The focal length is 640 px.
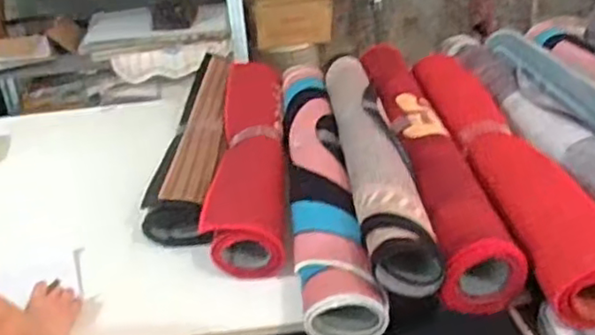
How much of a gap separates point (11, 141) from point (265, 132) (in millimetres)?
834

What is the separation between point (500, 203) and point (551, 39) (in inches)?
47.59

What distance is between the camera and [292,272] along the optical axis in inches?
44.10

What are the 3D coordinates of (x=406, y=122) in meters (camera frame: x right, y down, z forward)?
(0.246, -0.102, 1.446)

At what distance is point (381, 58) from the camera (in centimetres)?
183.9

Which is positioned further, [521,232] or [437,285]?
[521,232]

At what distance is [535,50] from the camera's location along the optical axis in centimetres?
190.5

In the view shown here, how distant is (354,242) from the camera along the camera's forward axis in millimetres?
1058

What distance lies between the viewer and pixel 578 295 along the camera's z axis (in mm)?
922

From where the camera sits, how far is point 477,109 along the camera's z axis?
1.625 m

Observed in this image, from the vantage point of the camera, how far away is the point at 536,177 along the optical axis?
118.9 centimetres

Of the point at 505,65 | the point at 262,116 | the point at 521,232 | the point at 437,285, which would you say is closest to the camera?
the point at 437,285

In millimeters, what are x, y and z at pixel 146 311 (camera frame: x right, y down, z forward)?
(-262, 250, 1119)

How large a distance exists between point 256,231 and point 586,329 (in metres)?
0.545

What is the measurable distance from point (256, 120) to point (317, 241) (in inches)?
24.26

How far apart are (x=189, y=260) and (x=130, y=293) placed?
0.151m

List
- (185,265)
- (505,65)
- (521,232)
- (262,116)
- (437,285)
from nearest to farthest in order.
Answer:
(437,285) → (521,232) → (185,265) → (262,116) → (505,65)

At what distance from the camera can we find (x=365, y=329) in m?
0.975

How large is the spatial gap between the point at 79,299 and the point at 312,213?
17.18 inches

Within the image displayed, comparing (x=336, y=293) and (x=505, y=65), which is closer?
(x=336, y=293)

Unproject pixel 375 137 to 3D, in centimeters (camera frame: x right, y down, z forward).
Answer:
(15.8, -6.1, 129.8)

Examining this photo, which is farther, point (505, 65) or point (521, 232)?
point (505, 65)

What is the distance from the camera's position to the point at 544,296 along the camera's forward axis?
3.215 feet
